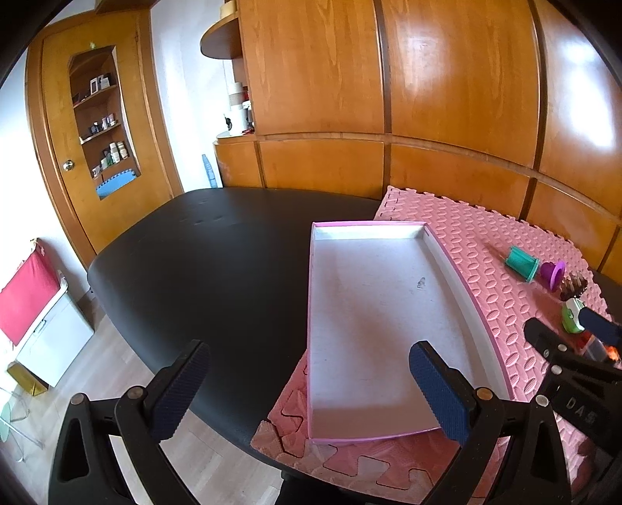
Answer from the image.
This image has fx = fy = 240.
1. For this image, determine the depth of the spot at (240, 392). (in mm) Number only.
229
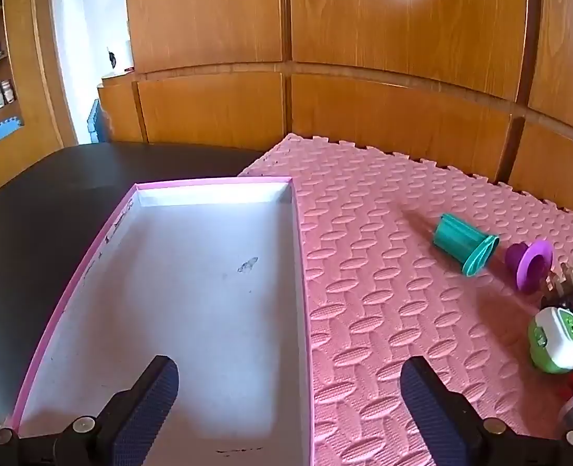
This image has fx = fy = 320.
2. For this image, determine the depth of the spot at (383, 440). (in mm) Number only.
157
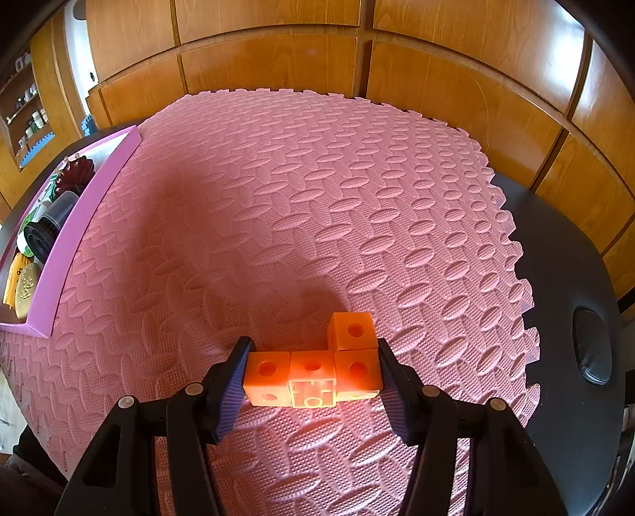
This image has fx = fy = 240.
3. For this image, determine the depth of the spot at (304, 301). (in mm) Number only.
141
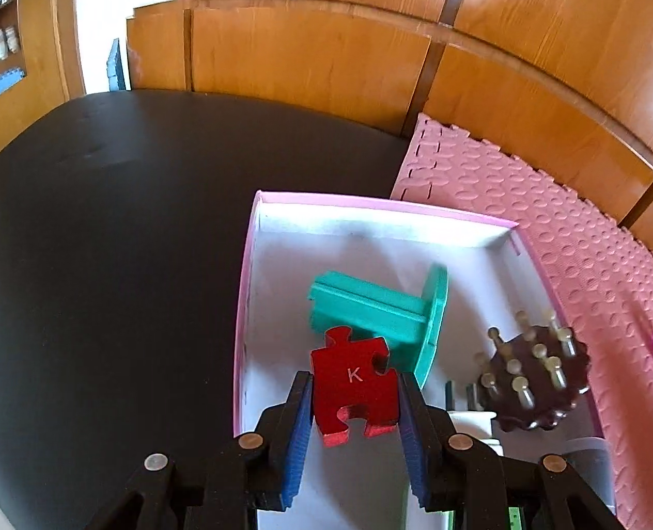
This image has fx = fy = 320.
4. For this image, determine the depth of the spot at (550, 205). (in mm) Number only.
302
